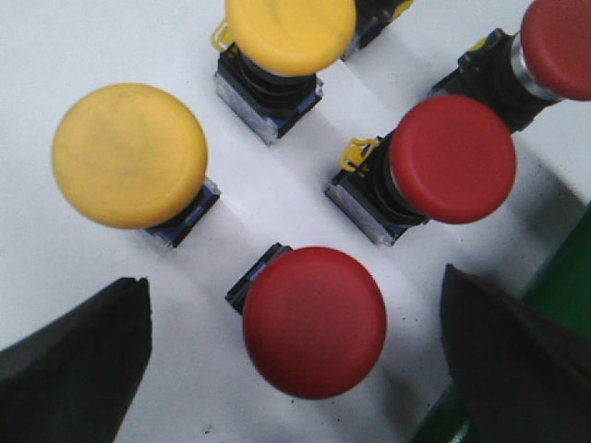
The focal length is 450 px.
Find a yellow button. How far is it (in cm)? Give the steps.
Position in the image: (130, 145)
Edge pixels: (130, 84), (130, 227)
Apparent size = 227 - 84 = 143 px
Actual size: about 3.7 cm
Distance = focal length * actual size / apparent size = 450 * 3.7 / 143 = 11.6 cm
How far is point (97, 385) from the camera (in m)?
0.090
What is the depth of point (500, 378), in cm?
9.2
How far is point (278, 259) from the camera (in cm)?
12.0
